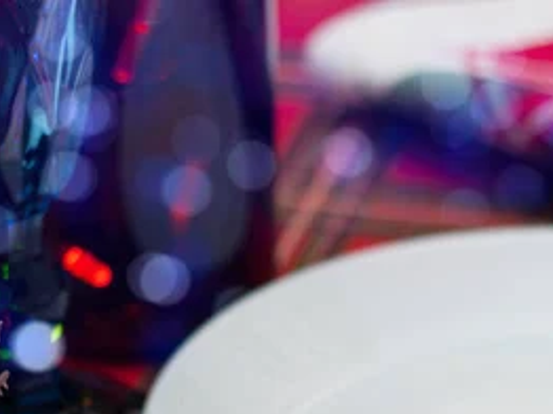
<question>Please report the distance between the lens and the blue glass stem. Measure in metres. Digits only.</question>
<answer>0.780</answer>
